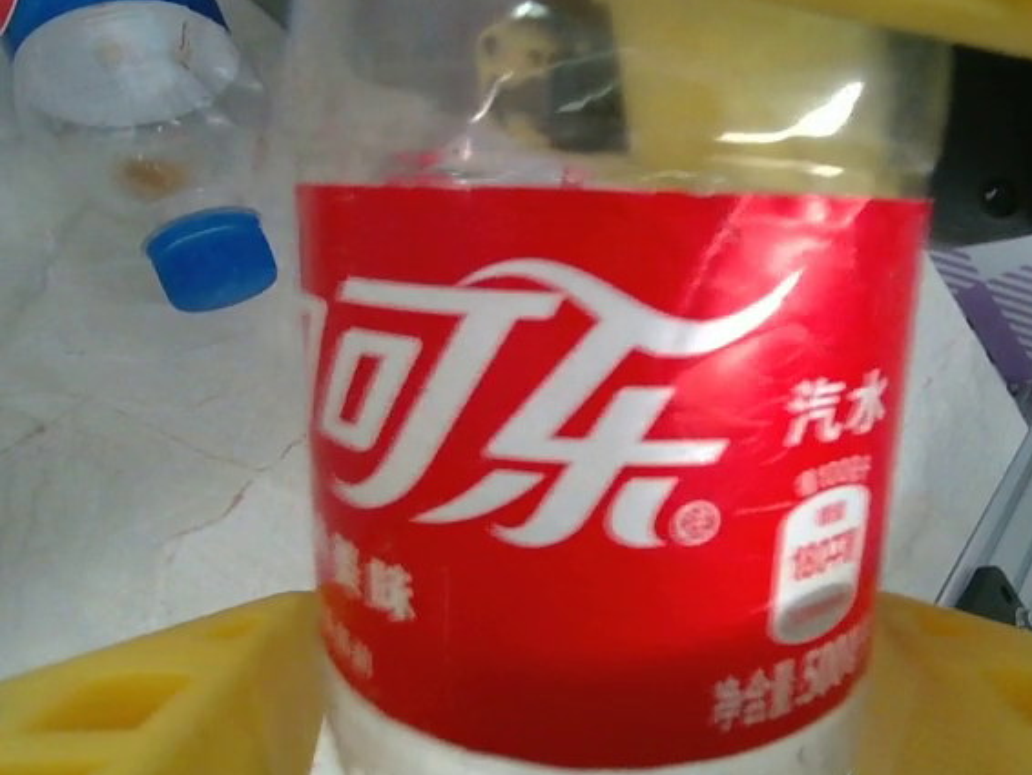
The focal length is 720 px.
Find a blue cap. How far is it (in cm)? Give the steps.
Position in the image: (210, 259)
Opposite edges: (159, 280), (264, 238)
Size in the image = sqrt((264 - 159)^2 + (280 - 238)^2) = 113 px
Physical size ≈ 2.9 cm
Distance from the camera = focal length * physical size / size in the image = 720 * 2.9 / 113 = 18.5 cm
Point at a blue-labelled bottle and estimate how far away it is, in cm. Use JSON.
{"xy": [110, 15], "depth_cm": 18.0}
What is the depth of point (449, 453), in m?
0.06
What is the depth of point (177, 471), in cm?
20.8
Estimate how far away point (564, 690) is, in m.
0.06
